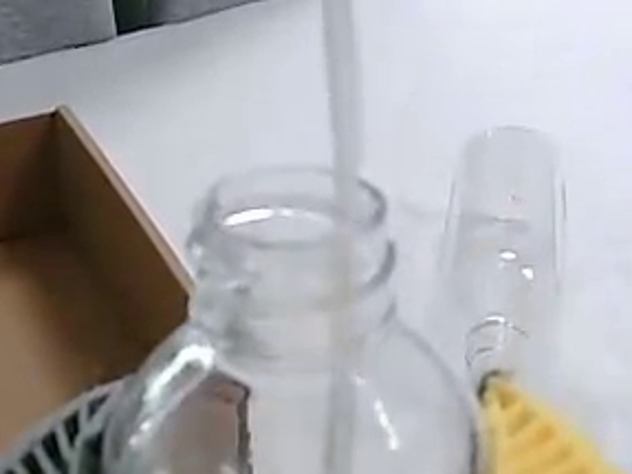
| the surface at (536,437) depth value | 11.3 cm. |
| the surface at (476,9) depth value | 63.6 cm. |
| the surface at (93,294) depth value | 42.5 cm. |
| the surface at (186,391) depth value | 11.0 cm. |
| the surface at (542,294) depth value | 40.7 cm. |
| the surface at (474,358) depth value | 37.5 cm. |
